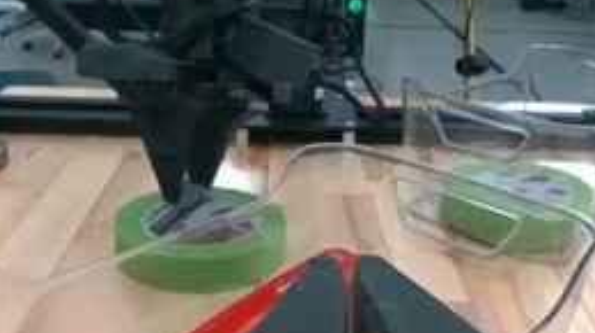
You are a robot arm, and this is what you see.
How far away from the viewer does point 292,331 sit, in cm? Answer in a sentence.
The camera sees point 292,331 at a depth of 7.8 cm.
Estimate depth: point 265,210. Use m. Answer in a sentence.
From the viewpoint of this photo, point 265,210 is 0.511 m away.
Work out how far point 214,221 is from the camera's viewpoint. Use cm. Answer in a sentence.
In camera coordinates, point 214,221 has a depth of 48.7 cm.
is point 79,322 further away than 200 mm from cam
Yes
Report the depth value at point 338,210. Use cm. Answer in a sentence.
The estimated depth of point 338,210 from the camera is 61.1 cm.
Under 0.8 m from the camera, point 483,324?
Yes
